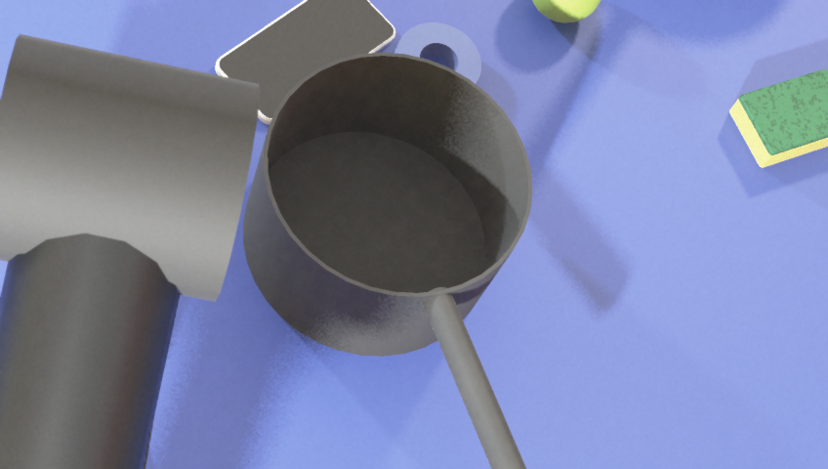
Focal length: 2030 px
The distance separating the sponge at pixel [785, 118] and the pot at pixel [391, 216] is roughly 1.1 ft.
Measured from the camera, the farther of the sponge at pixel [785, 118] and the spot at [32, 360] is the sponge at pixel [785, 118].
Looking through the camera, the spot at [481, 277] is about 4.7 ft away.
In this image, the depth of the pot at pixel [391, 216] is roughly 5.2 ft.
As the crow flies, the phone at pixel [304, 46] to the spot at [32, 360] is 2.6 ft.
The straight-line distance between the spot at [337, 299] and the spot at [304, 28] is 0.9 ft.
